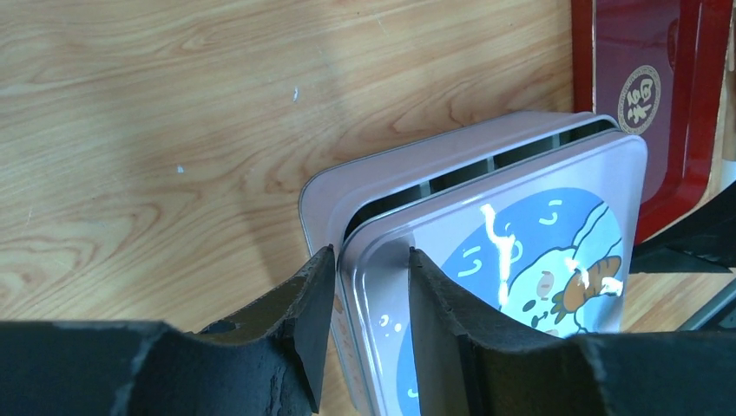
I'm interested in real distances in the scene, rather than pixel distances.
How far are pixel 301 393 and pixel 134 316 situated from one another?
142 mm

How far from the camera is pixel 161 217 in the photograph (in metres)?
0.171

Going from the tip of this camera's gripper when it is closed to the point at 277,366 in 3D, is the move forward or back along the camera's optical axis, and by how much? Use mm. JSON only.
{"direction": "back", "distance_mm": 95}

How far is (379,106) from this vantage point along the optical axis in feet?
0.671

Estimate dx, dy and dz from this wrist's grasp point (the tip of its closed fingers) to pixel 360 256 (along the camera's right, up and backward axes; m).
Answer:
(-0.004, 0.000, 0.004)

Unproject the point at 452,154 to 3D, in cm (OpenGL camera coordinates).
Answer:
(3.7, 2.7, -18.0)

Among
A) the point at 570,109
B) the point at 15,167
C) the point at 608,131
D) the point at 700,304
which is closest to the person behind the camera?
the point at 15,167

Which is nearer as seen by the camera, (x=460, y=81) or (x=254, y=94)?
(x=254, y=94)

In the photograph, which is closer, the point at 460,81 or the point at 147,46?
the point at 147,46

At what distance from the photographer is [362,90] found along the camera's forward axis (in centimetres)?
19.8

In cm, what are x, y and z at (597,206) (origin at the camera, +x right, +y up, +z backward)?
(11.9, 0.3, -19.8)

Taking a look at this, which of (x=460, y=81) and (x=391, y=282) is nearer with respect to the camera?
(x=391, y=282)

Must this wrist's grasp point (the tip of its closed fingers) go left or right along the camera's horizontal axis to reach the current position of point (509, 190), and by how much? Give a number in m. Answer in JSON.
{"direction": "right", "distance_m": 0.062}

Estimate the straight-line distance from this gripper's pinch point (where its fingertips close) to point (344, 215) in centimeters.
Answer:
2.0

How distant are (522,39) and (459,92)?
2.28 inches

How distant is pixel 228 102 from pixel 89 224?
8.0 cm

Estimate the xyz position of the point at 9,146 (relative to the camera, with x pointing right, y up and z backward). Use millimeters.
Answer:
(-139, 25, -141)

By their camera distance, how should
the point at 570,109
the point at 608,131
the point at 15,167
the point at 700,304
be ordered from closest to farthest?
the point at 15,167, the point at 608,131, the point at 570,109, the point at 700,304

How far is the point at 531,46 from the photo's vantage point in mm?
240

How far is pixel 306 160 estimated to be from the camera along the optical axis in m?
0.195

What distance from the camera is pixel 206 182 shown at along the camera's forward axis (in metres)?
0.176

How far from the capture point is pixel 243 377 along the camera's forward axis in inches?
1.95

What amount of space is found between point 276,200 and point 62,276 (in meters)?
0.097

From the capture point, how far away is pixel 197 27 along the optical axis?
0.158 m

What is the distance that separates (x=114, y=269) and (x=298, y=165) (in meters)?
0.096

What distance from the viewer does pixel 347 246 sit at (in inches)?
5.88

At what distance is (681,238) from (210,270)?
0.857 feet
